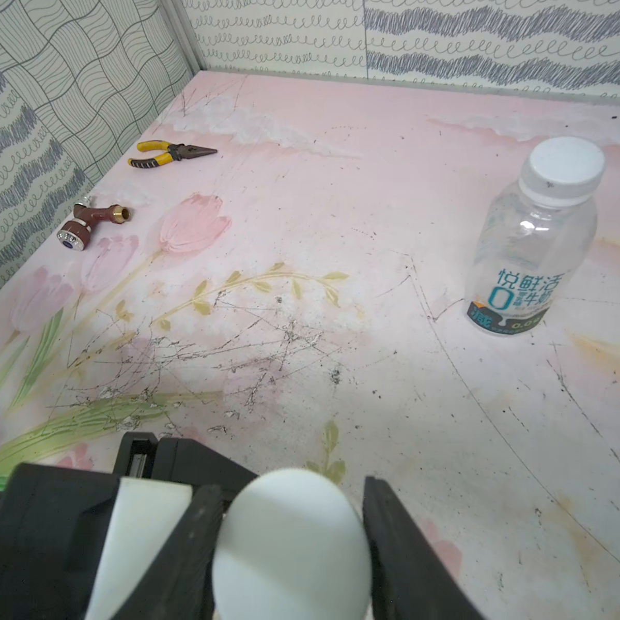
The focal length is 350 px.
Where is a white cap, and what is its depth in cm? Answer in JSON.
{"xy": [564, 164], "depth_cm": 20.5}
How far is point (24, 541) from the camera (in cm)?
7.8
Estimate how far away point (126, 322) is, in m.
0.446
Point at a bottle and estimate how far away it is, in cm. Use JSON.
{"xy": [540, 227], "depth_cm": 22.7}
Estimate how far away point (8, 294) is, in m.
0.530
